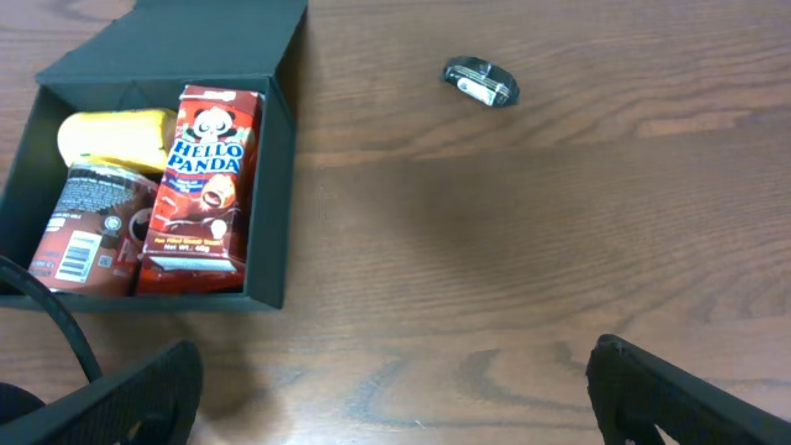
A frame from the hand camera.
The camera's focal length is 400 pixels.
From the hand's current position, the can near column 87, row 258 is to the left.
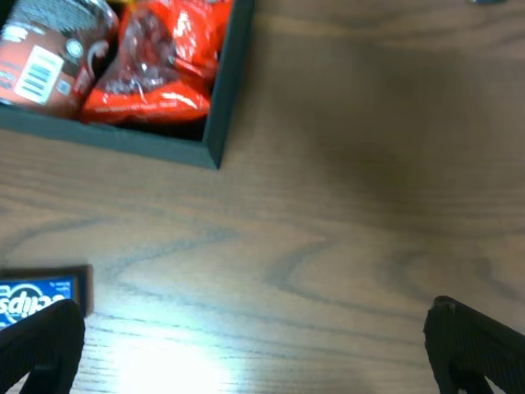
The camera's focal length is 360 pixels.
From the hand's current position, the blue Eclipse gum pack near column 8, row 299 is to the left.
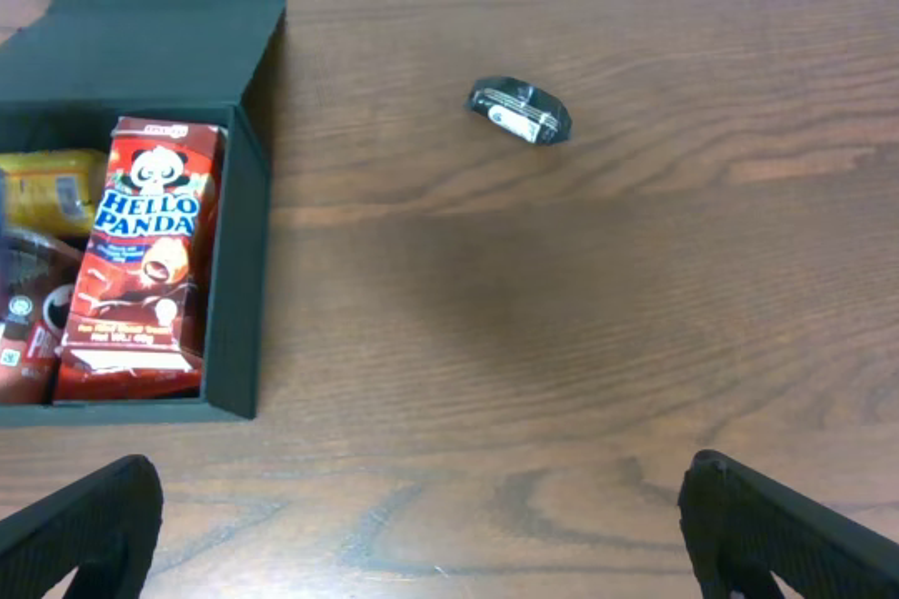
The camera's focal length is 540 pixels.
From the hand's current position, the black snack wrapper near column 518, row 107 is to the right.
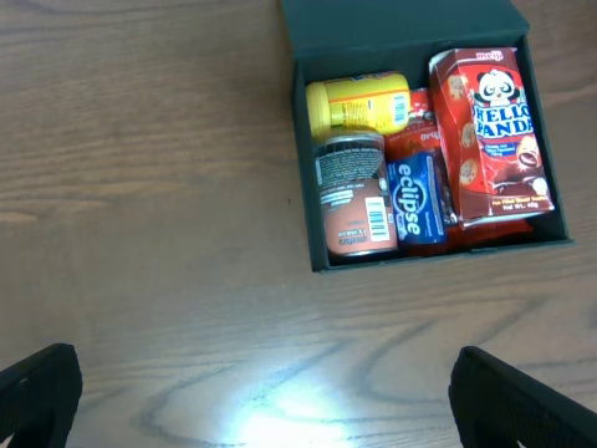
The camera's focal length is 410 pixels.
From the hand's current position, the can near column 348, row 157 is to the right.
